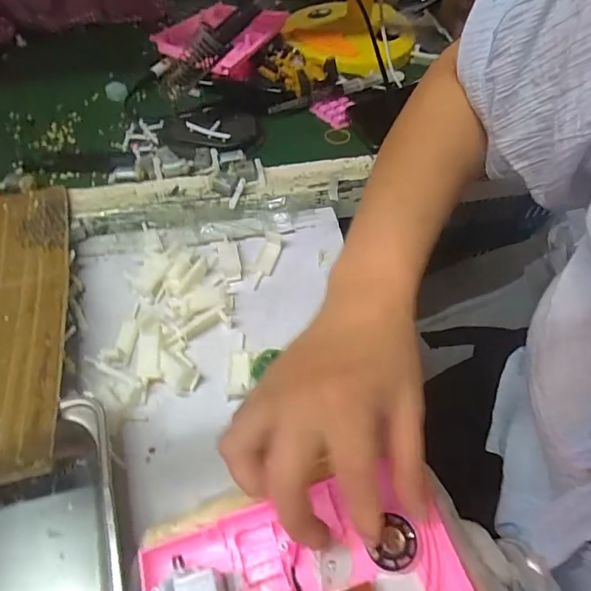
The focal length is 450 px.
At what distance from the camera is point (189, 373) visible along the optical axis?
0.344 meters

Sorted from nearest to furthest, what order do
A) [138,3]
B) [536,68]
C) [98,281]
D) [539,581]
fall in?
1. [539,581]
2. [536,68]
3. [98,281]
4. [138,3]

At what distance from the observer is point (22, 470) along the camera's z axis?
26.3 centimetres

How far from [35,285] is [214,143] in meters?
0.241

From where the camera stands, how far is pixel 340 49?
60.3cm

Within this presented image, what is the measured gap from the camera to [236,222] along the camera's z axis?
450 millimetres

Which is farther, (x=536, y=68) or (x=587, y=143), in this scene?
(x=536, y=68)

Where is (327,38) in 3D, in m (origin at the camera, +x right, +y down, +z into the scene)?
(0.044, -0.356, 0.624)

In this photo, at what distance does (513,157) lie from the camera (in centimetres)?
29.0

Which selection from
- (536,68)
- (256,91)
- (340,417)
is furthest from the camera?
(256,91)

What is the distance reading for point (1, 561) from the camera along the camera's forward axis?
27.6 cm

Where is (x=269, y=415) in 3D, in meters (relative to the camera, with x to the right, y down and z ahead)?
(-0.013, 0.059, 0.220)

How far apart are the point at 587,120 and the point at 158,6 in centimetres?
72.3

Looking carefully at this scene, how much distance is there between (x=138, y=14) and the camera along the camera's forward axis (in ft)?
2.337

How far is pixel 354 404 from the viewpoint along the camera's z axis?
0.687 feet

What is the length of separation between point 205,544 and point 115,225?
31.3cm

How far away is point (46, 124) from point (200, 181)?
24.0cm

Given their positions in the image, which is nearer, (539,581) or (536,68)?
(539,581)

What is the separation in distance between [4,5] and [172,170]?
18.80 inches

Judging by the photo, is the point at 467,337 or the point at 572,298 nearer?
the point at 572,298

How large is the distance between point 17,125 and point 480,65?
0.513 meters

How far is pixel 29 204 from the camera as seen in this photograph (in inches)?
16.86

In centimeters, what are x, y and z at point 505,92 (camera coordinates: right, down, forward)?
(12.7, -12.3, 27.3)
